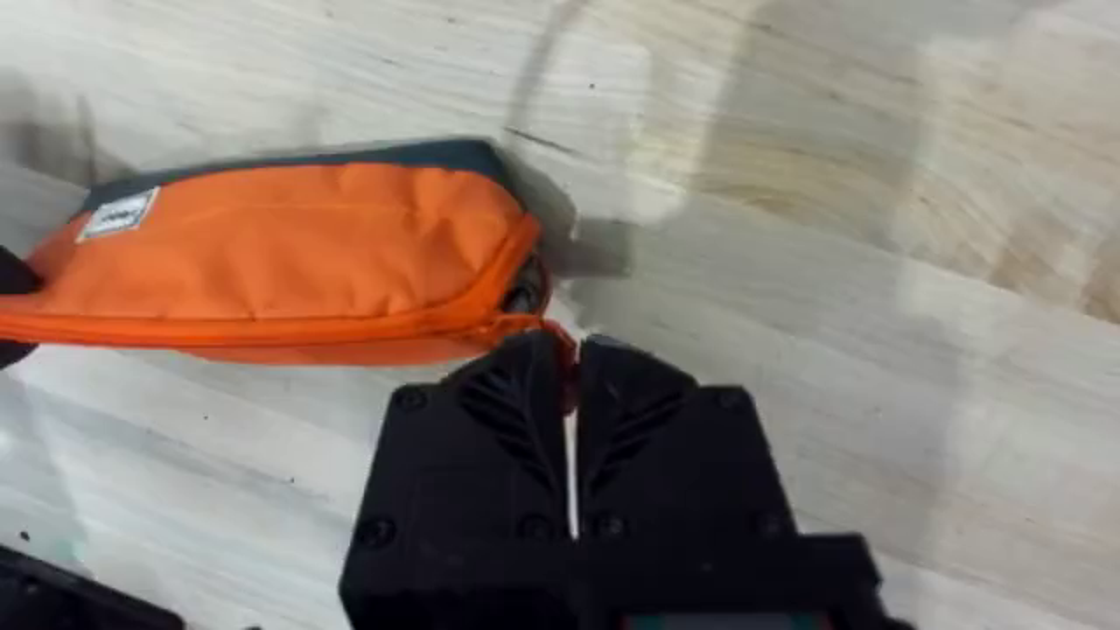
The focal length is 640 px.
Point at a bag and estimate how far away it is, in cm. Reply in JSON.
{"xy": [300, 245], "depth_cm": 21.9}
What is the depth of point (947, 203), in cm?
23.8
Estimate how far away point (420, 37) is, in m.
0.253
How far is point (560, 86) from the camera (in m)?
0.250
